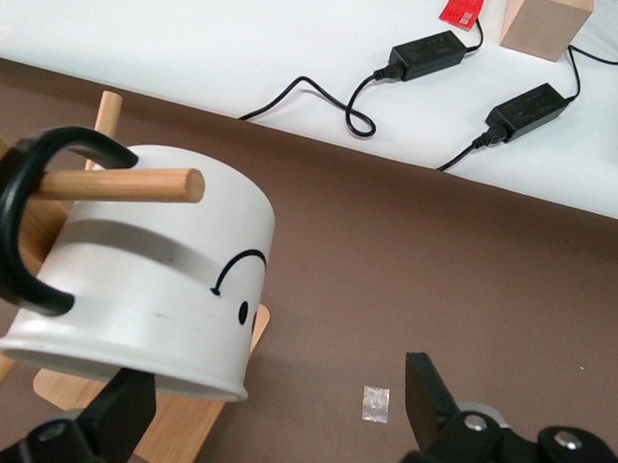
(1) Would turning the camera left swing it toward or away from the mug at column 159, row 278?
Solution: toward
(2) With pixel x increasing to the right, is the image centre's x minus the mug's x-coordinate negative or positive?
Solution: positive
